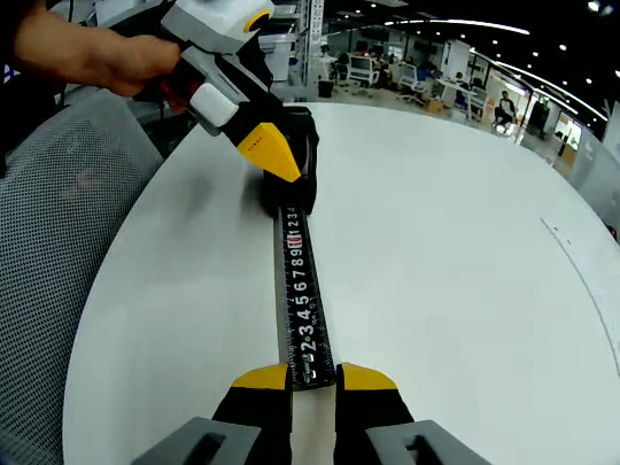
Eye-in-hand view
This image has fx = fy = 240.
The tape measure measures 0.022 m across.
